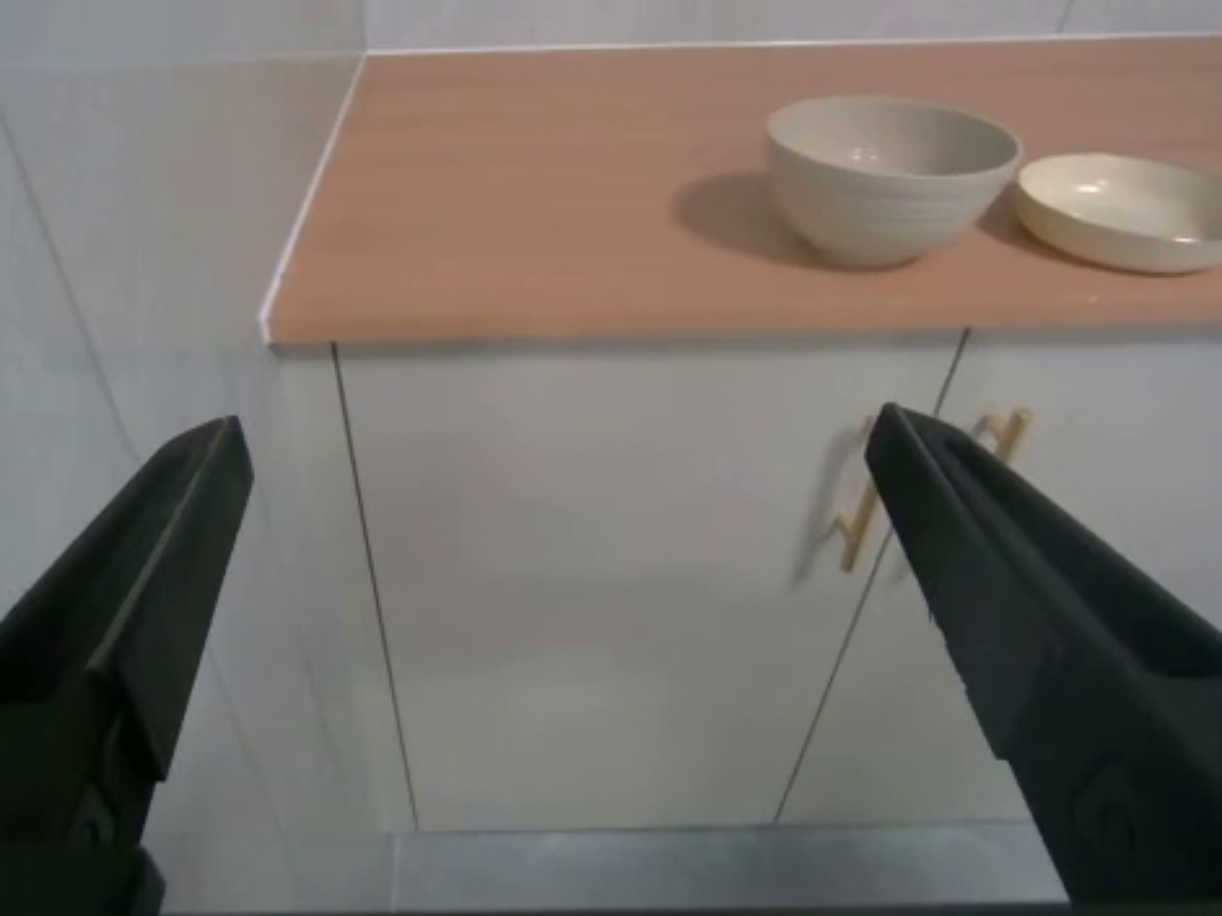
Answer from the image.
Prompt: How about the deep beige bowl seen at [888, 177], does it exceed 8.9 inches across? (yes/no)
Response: no

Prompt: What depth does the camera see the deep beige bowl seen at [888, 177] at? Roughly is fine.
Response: approx. 18 inches

